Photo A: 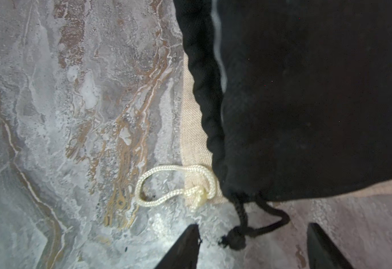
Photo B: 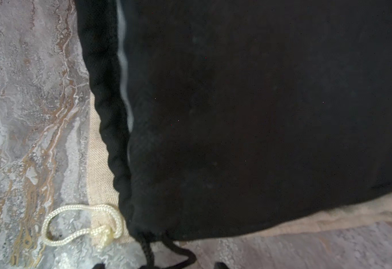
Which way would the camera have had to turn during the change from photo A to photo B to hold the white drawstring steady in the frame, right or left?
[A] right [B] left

[B]

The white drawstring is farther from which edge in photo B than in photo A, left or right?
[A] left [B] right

[B]

